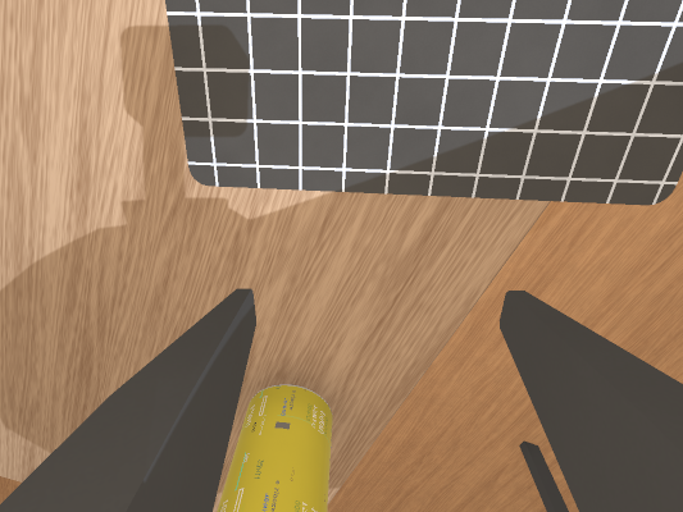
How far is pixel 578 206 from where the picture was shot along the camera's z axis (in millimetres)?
1080

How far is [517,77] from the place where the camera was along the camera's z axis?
208 mm

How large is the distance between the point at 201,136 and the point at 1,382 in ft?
1.013

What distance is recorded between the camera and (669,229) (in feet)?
3.626

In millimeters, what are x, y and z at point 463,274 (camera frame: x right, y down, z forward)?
(83, 12, 268)

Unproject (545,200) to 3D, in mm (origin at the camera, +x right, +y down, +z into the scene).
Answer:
(125, -35, 240)

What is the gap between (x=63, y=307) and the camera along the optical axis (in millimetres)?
293

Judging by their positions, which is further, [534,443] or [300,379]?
[534,443]

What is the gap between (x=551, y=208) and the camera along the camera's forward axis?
108.4 cm

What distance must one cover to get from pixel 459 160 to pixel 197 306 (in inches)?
8.32

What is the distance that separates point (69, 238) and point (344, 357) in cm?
22.0

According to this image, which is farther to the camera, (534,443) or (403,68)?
(534,443)

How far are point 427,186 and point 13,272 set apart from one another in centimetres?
30.7

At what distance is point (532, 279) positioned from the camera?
1.195 m

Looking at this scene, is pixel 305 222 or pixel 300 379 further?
pixel 300 379

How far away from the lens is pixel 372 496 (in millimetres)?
1751

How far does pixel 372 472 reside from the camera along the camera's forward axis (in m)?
1.673

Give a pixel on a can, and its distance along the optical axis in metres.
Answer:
(277, 476), 0.251 metres
